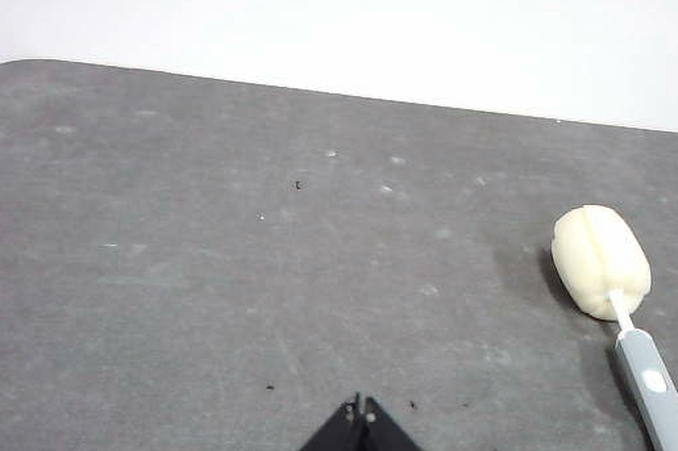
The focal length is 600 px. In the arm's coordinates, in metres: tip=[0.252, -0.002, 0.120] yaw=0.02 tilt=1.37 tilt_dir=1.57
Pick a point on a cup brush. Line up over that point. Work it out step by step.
Cup brush: at (647, 376)
Going straight down, the gripper lands: below the picture
Gap right in the picture ≈ 0.163 m
Gap up in the picture ≈ 0.148 m
Picture right, in the arm's axes = (cos(yaw), sin(yaw)) = (cos(0.02), sin(0.02)) = (1.000, 0.020)
Picture up, in the arm's axes = (-sin(yaw), cos(yaw)) = (-0.020, 1.000)
Move = gap right · picture right + gap up · picture up = 0.163 · (1.000, 0.020) + 0.148 · (-0.020, 1.000) = (0.160, 0.151) m
Target = tip + move = (0.252, -0.002) + (0.160, 0.151) = (0.412, 0.149) m
Length of the move = √(0.160² + 0.151²) = 0.220 m
Lined up before the move (within 0.02 m)? 0.220 ≥ 0.02, so no
